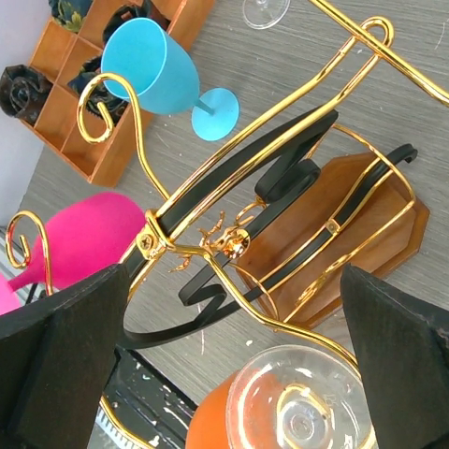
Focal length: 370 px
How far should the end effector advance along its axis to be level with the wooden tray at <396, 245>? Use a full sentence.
The gripper's remaining advance to be level with the wooden tray at <396, 245> is 15.2 cm.
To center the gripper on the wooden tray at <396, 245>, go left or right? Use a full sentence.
In this image, the wooden tray at <396, 245> sits on the gripper's right.
